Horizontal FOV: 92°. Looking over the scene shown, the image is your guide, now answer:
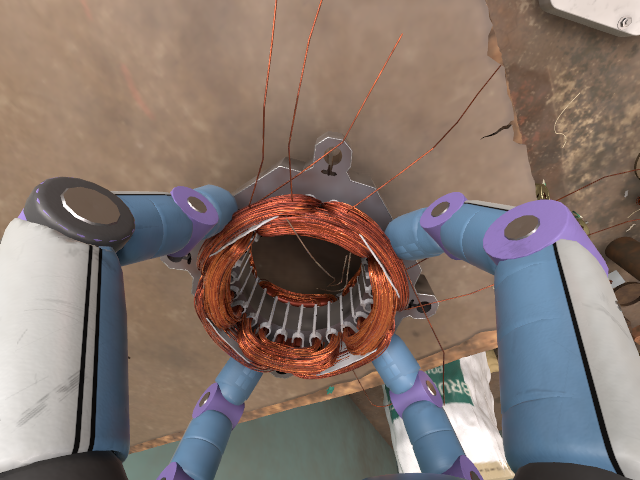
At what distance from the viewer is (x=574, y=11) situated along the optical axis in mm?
666

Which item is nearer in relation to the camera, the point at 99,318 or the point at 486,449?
the point at 99,318

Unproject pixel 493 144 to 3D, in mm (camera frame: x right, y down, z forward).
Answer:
(99, -54, 176)

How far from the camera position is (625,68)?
749 millimetres

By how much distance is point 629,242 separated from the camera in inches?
37.00

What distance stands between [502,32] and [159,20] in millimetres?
857

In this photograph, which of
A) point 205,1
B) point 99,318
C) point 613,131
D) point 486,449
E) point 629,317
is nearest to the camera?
point 99,318

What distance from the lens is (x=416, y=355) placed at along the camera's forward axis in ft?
0.876

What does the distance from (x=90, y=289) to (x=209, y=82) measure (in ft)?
0.480

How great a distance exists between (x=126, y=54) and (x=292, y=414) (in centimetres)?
110.3

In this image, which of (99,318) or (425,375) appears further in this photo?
(425,375)

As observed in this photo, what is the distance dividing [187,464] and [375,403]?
60.93 inches

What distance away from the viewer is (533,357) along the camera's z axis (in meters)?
0.056

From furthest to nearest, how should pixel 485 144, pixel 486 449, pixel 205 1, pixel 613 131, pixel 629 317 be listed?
pixel 629 317 → pixel 613 131 → pixel 486 449 → pixel 485 144 → pixel 205 1

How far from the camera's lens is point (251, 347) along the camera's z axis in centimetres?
16.9

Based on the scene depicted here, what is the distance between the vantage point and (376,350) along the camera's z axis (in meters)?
0.165

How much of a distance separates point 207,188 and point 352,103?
0.304 feet

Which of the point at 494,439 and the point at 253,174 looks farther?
the point at 494,439

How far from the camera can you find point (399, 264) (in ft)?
0.471

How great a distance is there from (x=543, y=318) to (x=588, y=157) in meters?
1.089

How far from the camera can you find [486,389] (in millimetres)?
852

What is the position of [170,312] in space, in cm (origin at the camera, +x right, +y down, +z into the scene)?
(-12.7, 6.1, 26.2)

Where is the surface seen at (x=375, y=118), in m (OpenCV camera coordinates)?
(0.031, -0.068, 0.174)
